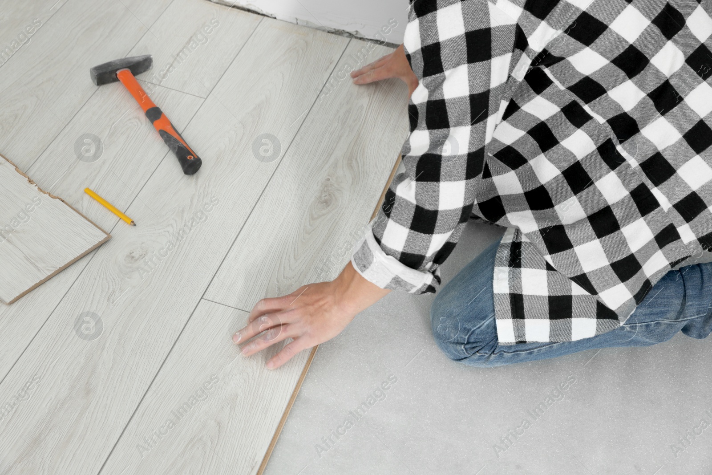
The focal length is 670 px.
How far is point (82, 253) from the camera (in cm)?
124.9
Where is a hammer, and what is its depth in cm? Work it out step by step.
Location: (147, 105)
Edge pixels: (112, 61), (197, 169)
Apparent size = sqrt((197 - 112)^2 + (169 - 61)^2) = 137 px
True size: about 29.4 cm
Distance = focal length * true size / apparent size = 670 * 29.4 / 137 = 143.8 cm
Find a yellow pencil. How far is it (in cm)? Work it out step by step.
Location: (110, 206)
Edge pixels: (84, 188), (135, 225)
Apparent size = sqrt((135 - 84)^2 + (225 - 188)^2) = 63 px
True size: about 12.2 cm
Distance = focal length * true size / apparent size = 670 * 12.2 / 63 = 129.7 cm
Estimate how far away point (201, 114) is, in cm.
144.3
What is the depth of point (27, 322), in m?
1.197
